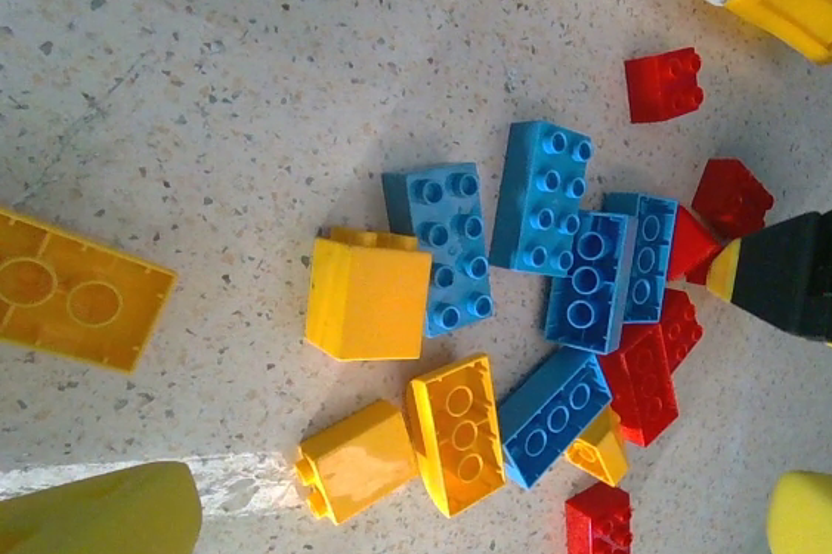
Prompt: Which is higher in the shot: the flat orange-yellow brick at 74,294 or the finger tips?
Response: The flat orange-yellow brick at 74,294

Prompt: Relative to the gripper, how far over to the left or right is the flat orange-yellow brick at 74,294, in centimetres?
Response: left: 10.9

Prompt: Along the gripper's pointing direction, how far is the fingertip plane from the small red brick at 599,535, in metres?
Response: 0.146

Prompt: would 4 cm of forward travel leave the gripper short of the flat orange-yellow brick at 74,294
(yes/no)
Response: Yes

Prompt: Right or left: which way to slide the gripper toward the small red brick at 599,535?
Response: right

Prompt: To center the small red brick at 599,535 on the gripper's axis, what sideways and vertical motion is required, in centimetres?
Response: right: 6.4, down: 18.5

